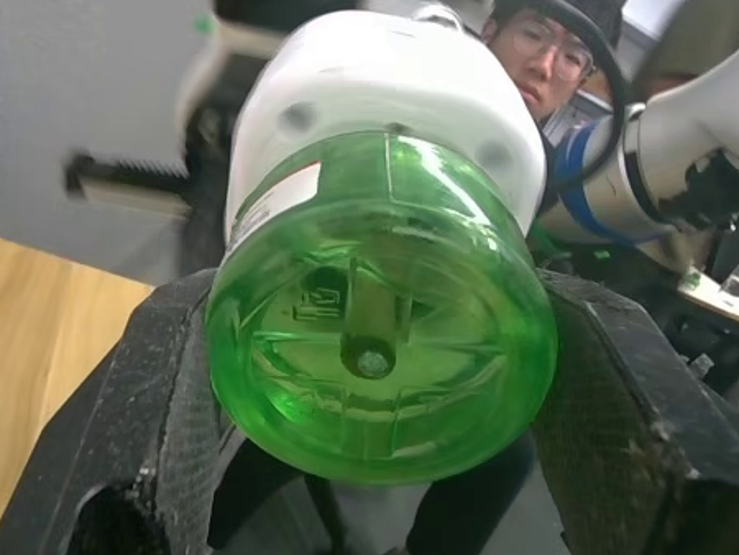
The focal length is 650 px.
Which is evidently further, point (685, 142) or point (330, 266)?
point (685, 142)

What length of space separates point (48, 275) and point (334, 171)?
0.529 m

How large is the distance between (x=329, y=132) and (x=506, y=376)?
1.96 inches

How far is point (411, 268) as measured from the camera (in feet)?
0.248

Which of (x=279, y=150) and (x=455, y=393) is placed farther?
(x=279, y=150)

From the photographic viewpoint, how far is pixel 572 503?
0.082 metres

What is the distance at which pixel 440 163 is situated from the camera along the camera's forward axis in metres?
0.088

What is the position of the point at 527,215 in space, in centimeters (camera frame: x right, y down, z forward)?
(3.0, -1.2, 12.8)

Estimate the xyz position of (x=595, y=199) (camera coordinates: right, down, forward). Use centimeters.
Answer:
(11.5, -4.1, 34.3)

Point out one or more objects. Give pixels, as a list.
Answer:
- person (547, 25)

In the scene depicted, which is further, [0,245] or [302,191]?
[0,245]

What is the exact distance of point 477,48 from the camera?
0.439 feet

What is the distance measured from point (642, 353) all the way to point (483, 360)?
18 millimetres

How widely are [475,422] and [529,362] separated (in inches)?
0.45

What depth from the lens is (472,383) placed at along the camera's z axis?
8.4cm

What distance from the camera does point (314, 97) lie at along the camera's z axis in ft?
0.349

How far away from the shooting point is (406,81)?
0.106 metres

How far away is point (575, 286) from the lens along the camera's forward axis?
8.5 cm
